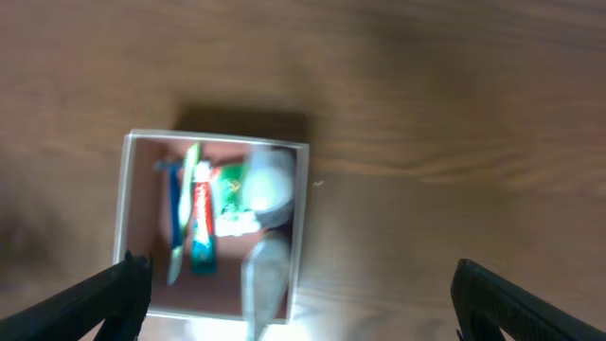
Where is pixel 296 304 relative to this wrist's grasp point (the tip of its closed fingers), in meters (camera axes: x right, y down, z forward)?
(-0.004, 0.147, 0.316)

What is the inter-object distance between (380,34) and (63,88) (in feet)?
1.461

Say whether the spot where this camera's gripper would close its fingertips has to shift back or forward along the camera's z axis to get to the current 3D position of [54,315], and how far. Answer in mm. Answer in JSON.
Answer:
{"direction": "back", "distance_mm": 32}

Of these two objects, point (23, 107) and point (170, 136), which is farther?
point (23, 107)

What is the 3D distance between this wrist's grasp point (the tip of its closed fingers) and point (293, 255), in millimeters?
237

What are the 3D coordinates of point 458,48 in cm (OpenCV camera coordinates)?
(21.4, -16.3, 41.2)

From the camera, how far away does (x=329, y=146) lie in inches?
16.33

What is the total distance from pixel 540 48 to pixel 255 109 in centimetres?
39.2

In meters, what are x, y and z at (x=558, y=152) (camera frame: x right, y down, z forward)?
(0.344, -0.022, 0.405)

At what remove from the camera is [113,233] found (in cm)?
42.0

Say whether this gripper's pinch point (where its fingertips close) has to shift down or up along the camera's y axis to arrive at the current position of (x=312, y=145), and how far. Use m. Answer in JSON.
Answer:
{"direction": "up", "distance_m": 0.067}

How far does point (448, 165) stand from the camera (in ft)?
1.343

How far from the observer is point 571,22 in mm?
408

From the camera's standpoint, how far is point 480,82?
0.410 meters

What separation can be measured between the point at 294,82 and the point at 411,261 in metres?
0.287

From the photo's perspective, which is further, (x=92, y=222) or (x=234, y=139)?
(x=92, y=222)

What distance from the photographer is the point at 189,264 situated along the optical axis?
1.346 ft

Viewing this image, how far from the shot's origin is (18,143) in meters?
0.427

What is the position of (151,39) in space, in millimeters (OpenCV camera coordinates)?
(-207, -180, 423)

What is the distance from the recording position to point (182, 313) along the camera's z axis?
32.7 cm

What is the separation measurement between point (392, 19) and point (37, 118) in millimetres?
512

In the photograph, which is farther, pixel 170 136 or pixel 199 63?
pixel 199 63

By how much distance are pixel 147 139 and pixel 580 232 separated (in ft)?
1.847

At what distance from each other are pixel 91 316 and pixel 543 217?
19.69 inches

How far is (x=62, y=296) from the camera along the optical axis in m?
0.069
